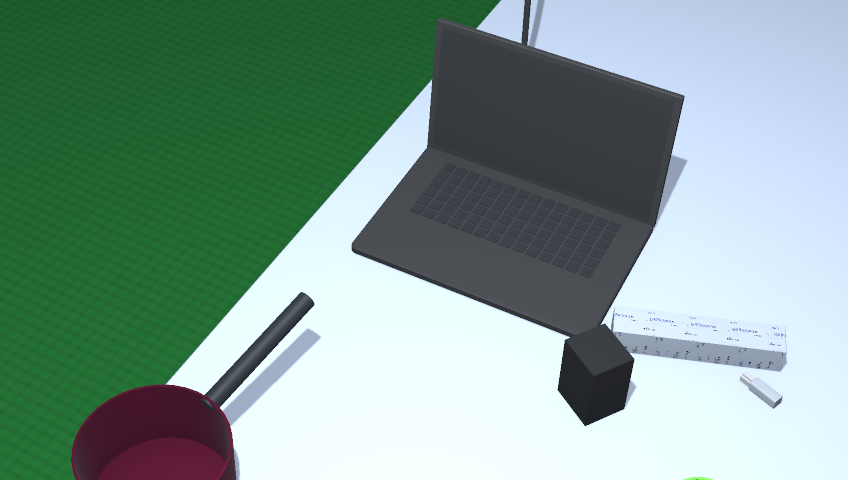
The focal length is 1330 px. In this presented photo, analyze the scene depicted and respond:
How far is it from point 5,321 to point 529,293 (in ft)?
4.706

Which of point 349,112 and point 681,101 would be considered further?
point 349,112

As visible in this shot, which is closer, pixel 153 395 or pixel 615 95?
pixel 153 395

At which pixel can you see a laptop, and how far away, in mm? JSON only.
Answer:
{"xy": [528, 181], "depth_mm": 1838}

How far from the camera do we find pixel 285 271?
1726 mm

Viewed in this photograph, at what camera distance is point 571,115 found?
1.738 meters

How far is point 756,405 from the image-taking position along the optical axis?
1.586 metres

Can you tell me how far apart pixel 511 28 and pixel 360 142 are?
107.1 cm

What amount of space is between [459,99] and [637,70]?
0.368 meters

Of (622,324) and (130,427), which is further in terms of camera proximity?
(622,324)

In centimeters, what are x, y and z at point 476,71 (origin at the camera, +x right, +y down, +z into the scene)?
(7.0, -22.5, 176.9)

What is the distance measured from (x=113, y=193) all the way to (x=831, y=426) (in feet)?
6.178

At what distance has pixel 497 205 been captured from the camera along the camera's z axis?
180.2cm

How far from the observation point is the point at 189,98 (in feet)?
10.619

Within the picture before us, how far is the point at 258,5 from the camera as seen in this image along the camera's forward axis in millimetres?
3514

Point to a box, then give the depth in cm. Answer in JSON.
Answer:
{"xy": [700, 338], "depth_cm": 160.9}

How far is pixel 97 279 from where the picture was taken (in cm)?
280.8

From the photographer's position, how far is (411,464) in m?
1.517

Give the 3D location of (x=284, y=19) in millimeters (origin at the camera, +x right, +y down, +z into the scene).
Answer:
(-365, -578, 3472)
